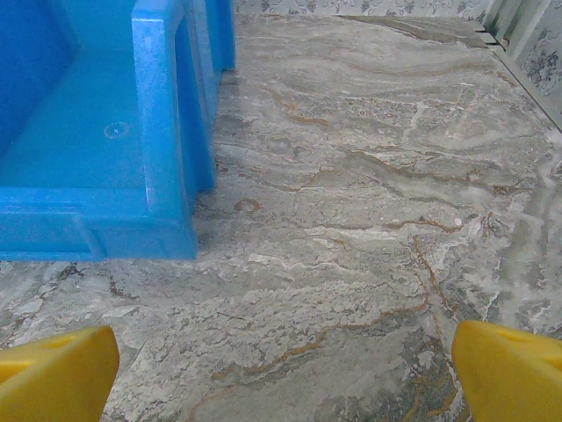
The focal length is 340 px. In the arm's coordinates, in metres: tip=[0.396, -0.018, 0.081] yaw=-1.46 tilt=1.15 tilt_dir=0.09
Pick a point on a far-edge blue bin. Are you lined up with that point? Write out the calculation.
Far-edge blue bin: at (110, 81)
Where the gripper would land if lowered straight down: (282, 397)
Gap right in the picture ≈ -0.134 m
Gap up in the picture ≈ 0.223 m
Picture right, in the arm's axes = (cos(yaw), sin(yaw)) = (cos(-1.46), sin(-1.46)) = (0.111, -0.994)
Picture up, in the arm's axes = (-sin(yaw), cos(yaw)) = (0.994, 0.111)
Move = gap right * picture right + gap up * picture up = -0.134 * (0.111, -0.994) + 0.223 * (0.994, 0.111) = (0.207, 0.158) m
Goal = tip + move = (0.396, -0.018) + (0.207, 0.158) = (0.603, 0.140) m
Distance to move = sqrt(0.207^2 + 0.158^2) = 0.260 m
Lined up (within 0.02 m)? 0.260 >= 0.02, so no
